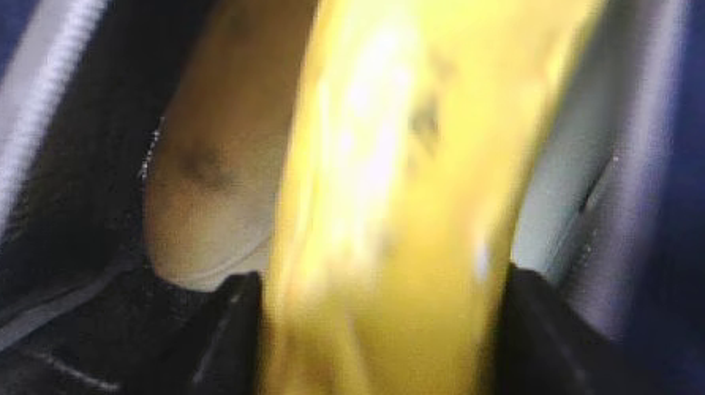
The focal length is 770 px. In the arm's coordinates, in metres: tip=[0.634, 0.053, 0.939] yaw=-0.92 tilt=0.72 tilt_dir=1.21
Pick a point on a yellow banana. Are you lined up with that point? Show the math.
Yellow banana: pixel (414, 195)
Spot straight below the gripper: (378, 326)
Gap right in the image ≈ 0.016 m
Gap up in the image ≈ 0.016 m
Image right, in the arm's axes = (cos(yaw), sin(yaw)) = (cos(-0.92), sin(-0.92)) = (0.606, -0.796)
Image up, in the arm's axes = (-sin(yaw), cos(yaw)) = (0.796, 0.606)
Move = gap right · image right + gap up · image up = 0.016 · (0.606, -0.796) + 0.016 · (0.796, 0.606) = (0.022, -0.003) m
Target = tip + move = (0.634, 0.053) + (0.022, -0.003) = (0.656, 0.050) m
Length of the move = √(0.022² + (-0.003)²) = 0.022 m
Lined up (within 0.02 m)? 0.022 ≥ 0.02, so no
